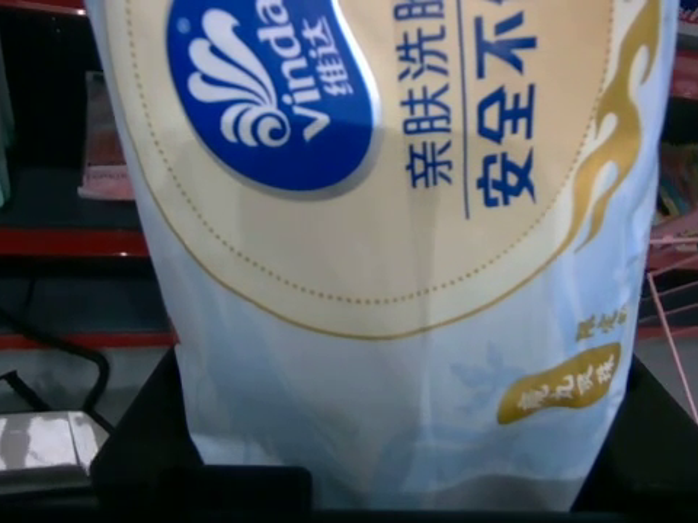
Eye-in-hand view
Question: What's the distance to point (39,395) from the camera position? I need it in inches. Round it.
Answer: 38 in.

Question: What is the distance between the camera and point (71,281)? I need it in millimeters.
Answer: 993 mm.

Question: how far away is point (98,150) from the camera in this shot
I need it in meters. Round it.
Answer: 0.65 m.

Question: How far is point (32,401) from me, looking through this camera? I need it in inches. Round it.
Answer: 37 in.

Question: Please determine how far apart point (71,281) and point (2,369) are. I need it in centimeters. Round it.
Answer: 23 cm.

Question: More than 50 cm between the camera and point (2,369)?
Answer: Yep.

